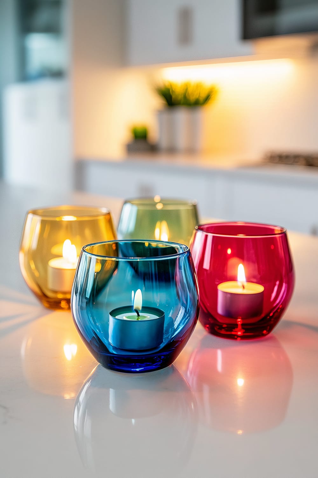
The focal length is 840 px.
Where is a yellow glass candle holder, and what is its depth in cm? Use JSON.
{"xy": [59, 248], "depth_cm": 74.3}
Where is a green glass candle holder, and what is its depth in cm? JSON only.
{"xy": [158, 220], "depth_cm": 81.2}
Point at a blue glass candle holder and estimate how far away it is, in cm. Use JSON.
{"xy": [135, 302], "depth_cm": 59.5}
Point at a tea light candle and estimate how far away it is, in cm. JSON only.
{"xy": [136, 326], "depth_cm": 58.3}
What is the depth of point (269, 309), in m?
0.668
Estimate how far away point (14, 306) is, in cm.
75.7
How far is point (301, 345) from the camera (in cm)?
66.3
